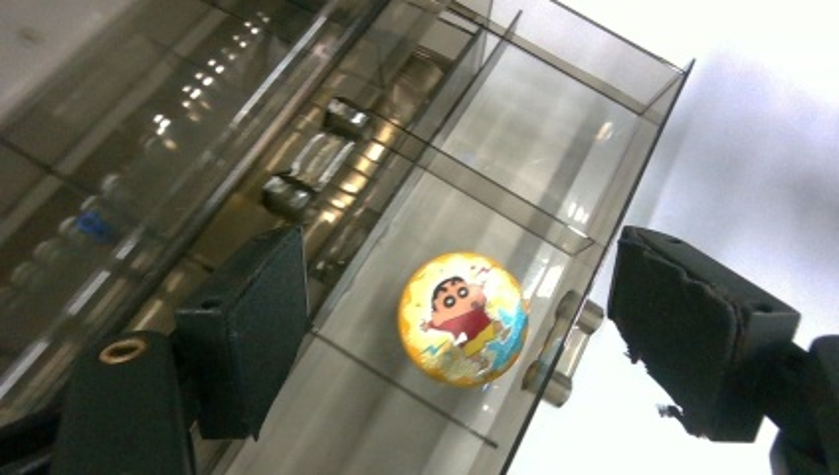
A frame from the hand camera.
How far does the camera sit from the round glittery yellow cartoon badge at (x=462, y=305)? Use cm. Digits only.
14.1
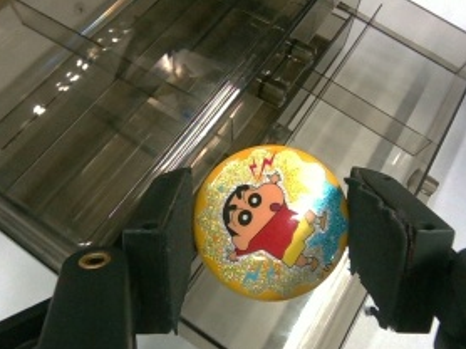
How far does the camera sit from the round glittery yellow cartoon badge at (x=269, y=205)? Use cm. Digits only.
8.7
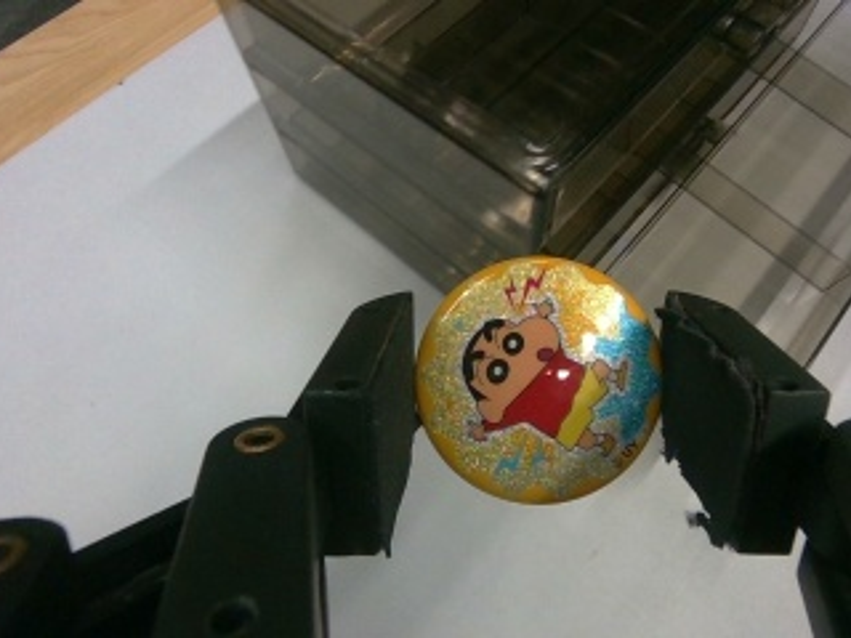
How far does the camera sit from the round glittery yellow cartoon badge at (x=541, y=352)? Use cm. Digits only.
8.7
